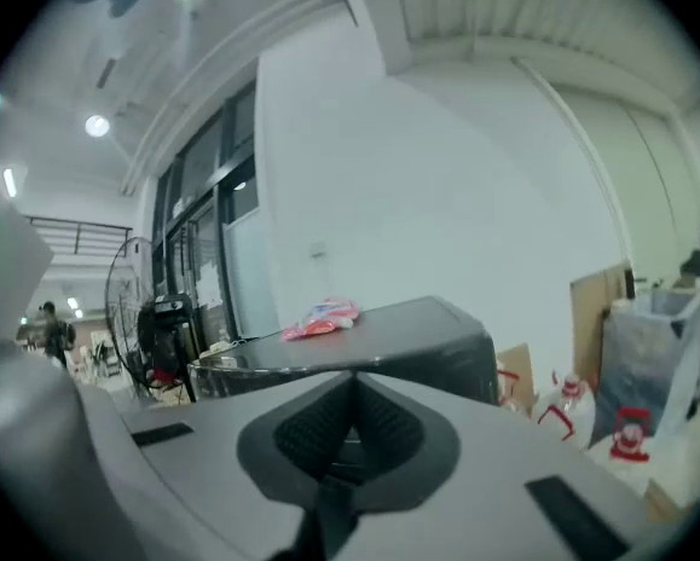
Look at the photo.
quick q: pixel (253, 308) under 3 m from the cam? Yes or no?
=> yes
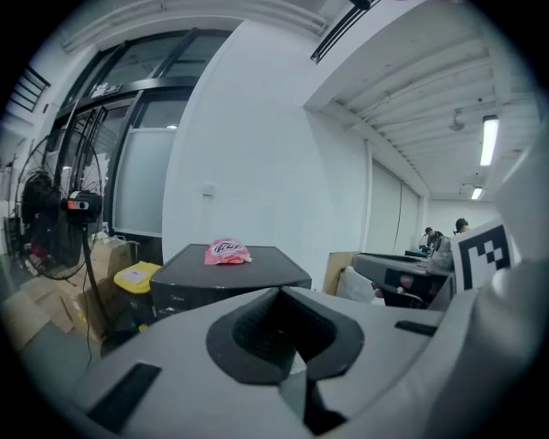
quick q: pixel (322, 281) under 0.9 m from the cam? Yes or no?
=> no
